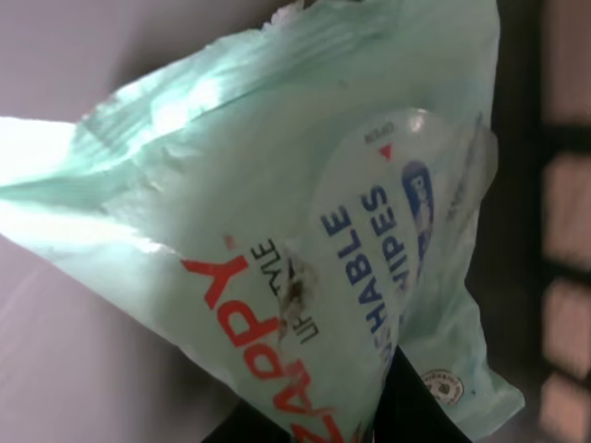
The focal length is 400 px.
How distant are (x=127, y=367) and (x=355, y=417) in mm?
55

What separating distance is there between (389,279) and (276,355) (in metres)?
0.024

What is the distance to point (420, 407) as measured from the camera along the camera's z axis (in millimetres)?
62

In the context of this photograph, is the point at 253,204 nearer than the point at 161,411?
Yes

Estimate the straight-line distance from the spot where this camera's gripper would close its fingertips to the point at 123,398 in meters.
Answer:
0.047

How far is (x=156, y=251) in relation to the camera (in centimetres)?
6.5

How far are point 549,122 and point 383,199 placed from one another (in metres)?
0.047

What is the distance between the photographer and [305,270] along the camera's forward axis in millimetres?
66

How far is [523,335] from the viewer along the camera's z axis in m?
0.112

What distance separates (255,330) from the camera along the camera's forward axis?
0.212 ft

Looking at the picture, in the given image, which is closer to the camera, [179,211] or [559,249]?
[179,211]

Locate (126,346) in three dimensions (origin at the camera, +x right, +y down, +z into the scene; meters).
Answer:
(-0.037, 0.028, 0.092)

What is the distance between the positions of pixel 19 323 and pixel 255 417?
0.179 ft

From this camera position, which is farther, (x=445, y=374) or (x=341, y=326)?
(x=445, y=374)

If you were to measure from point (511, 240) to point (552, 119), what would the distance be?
3.4 cm

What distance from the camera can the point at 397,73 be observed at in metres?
0.072

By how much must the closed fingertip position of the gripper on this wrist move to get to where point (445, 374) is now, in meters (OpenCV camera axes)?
(0.031, 0.005, 0.004)

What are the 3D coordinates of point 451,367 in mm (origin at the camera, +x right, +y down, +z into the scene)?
(40, 37, 99)

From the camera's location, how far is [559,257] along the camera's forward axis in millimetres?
95

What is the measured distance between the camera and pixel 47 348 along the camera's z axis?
3.43 inches

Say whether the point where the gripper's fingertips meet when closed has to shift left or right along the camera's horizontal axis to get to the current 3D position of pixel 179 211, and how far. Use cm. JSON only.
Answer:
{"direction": "left", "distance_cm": 2.5}

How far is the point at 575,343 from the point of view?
0.325 feet

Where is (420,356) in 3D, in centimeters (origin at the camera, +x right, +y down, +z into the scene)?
(3.1, 3.3, 9.6)

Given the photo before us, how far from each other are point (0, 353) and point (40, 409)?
0.015 metres
